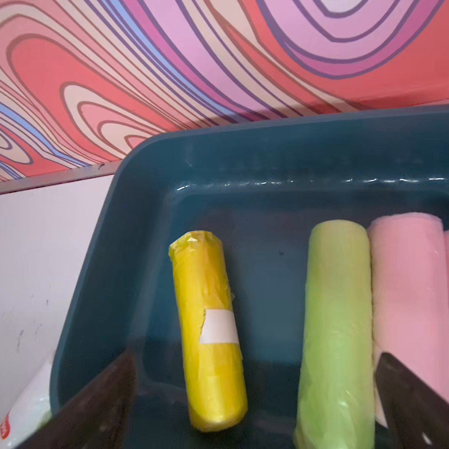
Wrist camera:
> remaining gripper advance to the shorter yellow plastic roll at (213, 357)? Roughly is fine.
approx. 3 in
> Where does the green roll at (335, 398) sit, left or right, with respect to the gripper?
right
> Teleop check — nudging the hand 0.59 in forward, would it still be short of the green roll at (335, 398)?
yes
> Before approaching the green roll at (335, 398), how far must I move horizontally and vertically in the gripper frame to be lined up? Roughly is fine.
right: 2 in, down: 3 in
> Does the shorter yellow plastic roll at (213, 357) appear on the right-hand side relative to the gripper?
no
